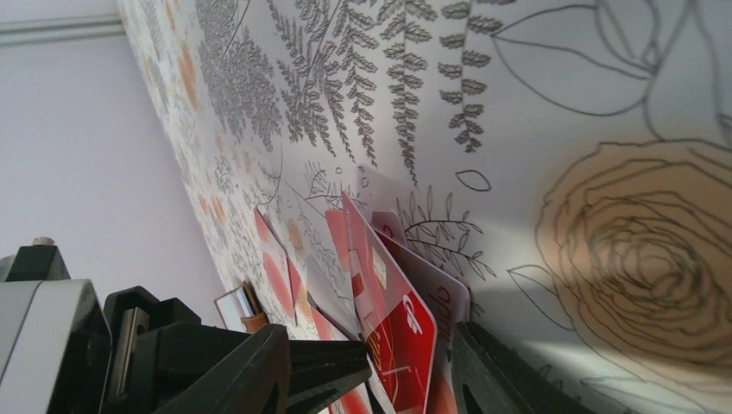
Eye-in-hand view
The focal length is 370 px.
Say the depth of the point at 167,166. 765 mm
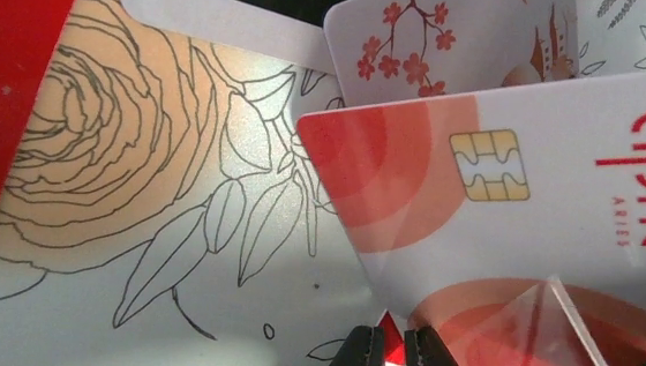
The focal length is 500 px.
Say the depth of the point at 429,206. 71 mm
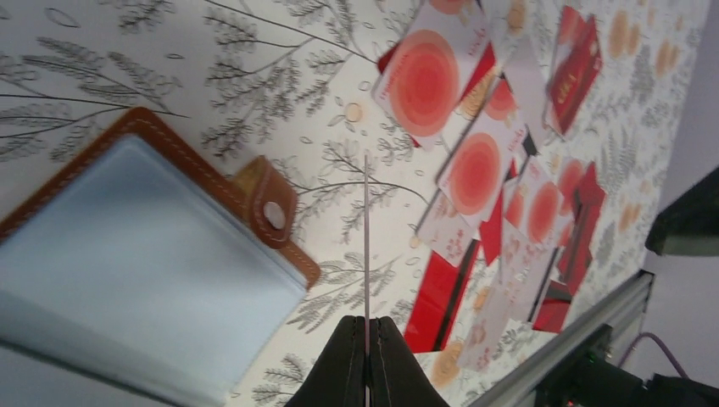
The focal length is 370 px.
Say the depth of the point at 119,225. 114 mm
